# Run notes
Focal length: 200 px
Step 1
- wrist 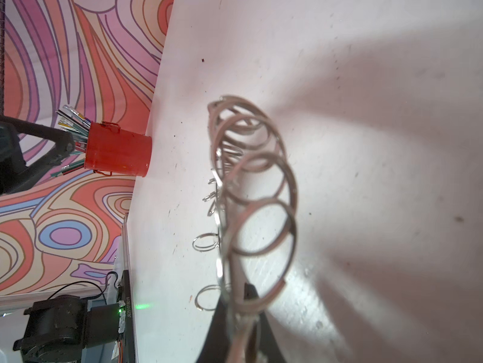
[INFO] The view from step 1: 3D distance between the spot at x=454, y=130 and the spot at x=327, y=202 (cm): 5
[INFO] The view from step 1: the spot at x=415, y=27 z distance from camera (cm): 8
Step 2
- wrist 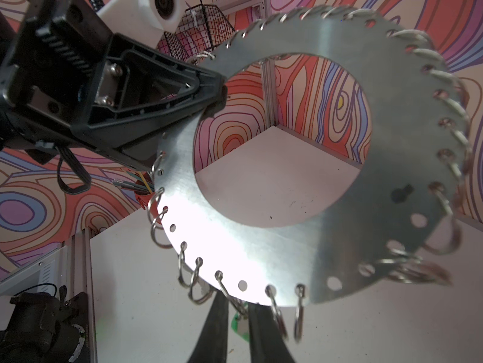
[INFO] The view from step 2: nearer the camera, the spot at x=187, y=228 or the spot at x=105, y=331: spot at x=187, y=228
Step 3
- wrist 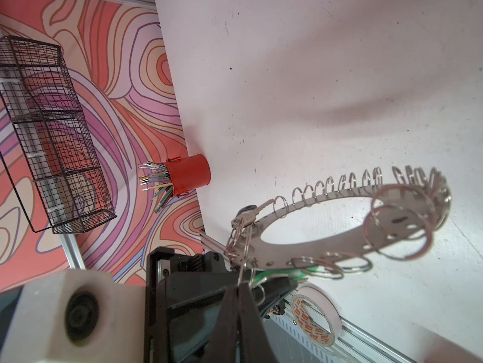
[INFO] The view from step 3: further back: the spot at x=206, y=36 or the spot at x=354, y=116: spot at x=206, y=36
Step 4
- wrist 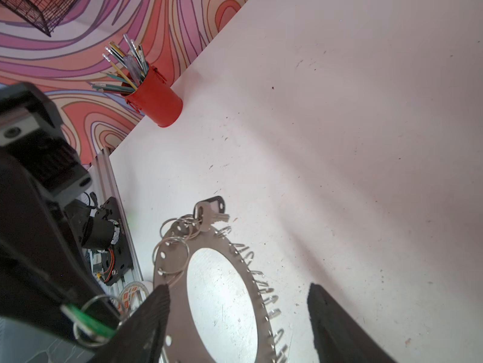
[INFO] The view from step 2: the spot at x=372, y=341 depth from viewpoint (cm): 32
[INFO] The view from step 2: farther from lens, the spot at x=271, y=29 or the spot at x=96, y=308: spot at x=96, y=308
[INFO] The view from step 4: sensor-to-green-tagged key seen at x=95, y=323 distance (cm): 9
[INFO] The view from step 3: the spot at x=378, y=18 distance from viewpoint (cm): 22
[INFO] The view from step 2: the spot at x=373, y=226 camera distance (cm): 7
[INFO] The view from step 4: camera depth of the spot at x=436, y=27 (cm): 33
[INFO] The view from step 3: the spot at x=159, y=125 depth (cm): 67
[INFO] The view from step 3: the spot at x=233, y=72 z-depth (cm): 41
